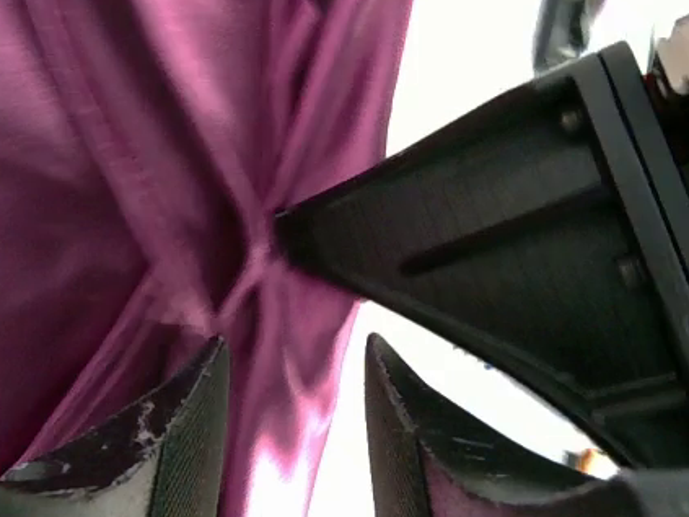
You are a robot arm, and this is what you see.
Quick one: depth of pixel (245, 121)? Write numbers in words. six inches
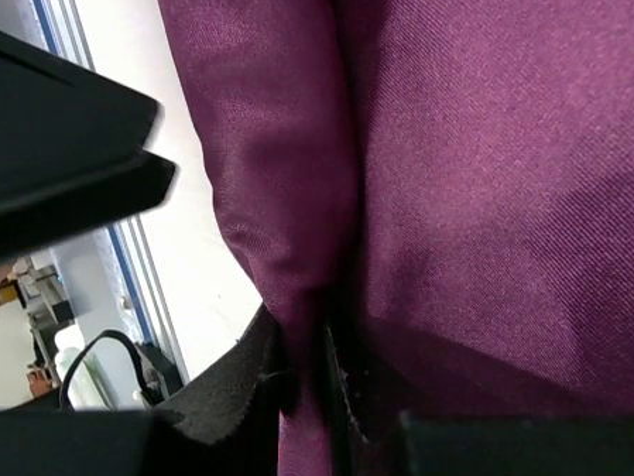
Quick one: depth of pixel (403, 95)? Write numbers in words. four inches
